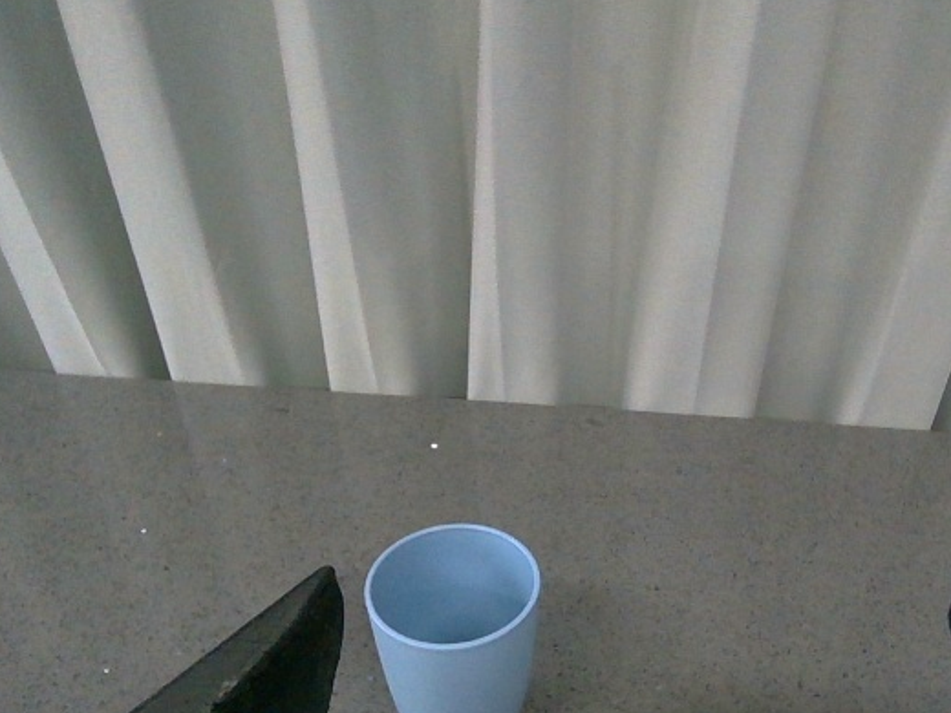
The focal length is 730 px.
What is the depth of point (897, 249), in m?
0.588
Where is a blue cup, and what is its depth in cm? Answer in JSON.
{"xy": [452, 593], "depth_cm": 38.4}
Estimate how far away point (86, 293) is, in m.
0.649
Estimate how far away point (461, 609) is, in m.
0.390
